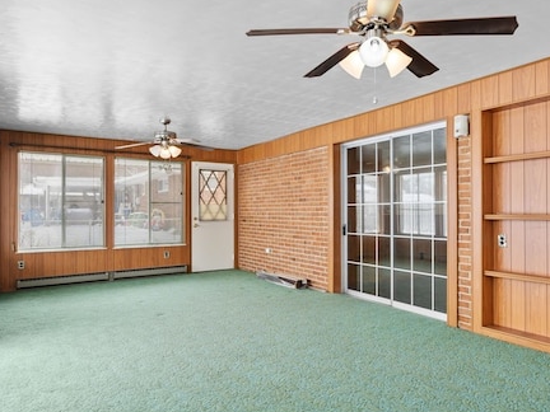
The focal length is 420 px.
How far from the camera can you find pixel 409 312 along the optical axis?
4855 millimetres

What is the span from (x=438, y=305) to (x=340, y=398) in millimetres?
2347

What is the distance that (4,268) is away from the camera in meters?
6.85

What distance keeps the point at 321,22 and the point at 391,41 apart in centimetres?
72

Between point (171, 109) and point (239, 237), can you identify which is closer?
point (171, 109)

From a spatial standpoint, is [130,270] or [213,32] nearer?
[213,32]

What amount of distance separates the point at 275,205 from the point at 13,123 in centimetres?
405

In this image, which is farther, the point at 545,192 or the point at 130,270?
the point at 130,270

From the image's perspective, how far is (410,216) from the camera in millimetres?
4978

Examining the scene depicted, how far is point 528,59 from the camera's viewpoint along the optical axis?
339 cm

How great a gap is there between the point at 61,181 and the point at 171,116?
2.80 meters

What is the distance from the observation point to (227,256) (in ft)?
28.5

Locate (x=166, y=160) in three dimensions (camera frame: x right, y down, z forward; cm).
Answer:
(-201, -84, 820)

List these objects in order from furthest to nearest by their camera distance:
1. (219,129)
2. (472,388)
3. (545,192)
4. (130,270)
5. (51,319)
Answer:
(130,270), (219,129), (51,319), (545,192), (472,388)

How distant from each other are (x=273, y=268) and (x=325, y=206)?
1930 millimetres

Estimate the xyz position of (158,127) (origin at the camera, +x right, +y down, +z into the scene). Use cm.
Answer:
(-171, -117, 654)

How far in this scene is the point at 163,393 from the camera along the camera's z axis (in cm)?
289

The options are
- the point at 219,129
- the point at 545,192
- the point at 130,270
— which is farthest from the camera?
the point at 130,270

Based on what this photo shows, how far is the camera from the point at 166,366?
3364 mm

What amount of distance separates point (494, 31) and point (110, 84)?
3604 mm

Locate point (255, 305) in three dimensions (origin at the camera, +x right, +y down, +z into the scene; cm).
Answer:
(-23, 126, 537)

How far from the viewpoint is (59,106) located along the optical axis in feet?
17.5

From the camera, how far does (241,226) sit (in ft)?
28.5
